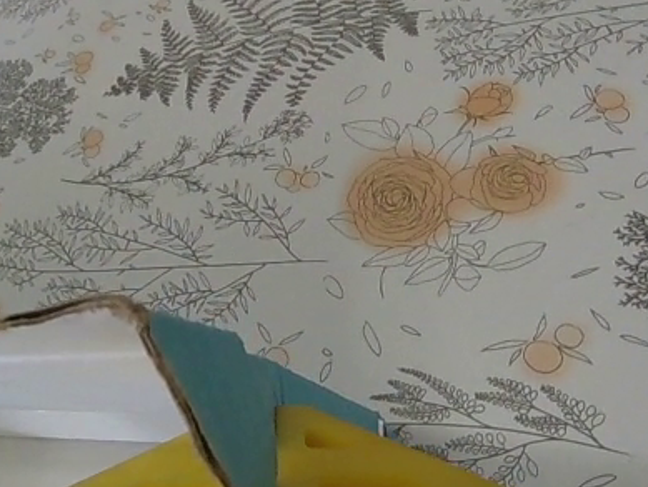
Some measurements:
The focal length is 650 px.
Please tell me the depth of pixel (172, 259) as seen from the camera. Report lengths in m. That's 0.266 m.
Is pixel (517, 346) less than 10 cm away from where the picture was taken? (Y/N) N
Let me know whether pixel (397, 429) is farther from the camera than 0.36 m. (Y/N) N
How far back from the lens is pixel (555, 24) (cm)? Pixel (555, 24) sits about 28.1 cm away.
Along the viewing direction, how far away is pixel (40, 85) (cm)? Somewhere near 33.5 cm.
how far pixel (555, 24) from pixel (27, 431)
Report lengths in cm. About 26.8 cm.
